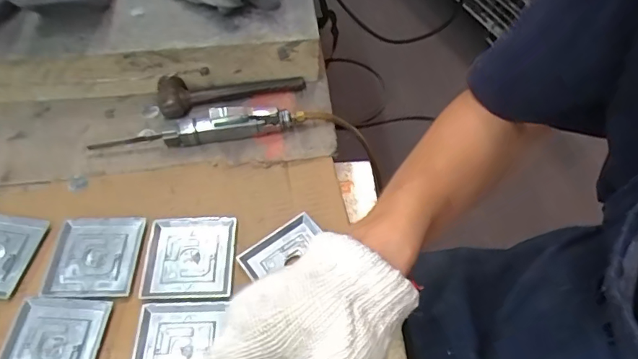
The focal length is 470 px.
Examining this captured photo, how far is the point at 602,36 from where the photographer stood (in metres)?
0.295

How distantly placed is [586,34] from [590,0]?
21 mm

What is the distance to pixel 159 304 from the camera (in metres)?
0.457

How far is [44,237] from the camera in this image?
51.6cm

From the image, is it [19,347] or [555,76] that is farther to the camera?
[19,347]

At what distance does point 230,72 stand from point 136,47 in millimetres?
121

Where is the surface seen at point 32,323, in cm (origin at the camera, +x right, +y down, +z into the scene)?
(-27.8, 14.0, 45.3)

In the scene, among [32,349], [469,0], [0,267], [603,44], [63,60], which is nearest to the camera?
[603,44]

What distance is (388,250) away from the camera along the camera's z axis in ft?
0.891

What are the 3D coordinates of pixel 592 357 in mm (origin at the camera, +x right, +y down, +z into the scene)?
(221, 144, 377)

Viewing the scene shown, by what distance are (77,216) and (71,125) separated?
0.527 ft

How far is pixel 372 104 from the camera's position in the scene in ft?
5.331

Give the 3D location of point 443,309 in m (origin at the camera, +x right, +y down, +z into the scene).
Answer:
(0.129, 0.135, 0.482)

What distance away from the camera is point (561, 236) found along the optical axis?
50.5cm

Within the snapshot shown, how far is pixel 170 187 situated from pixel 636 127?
0.449 m

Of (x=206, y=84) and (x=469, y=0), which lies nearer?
(x=206, y=84)

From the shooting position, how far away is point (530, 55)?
0.322m

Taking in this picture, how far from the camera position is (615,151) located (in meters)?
0.326

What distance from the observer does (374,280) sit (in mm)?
240

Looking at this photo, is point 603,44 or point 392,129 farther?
point 392,129

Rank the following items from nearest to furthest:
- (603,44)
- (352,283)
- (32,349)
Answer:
(352,283) < (603,44) < (32,349)

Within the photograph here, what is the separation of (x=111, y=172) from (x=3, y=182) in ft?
0.414

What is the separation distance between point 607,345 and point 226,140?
445 mm
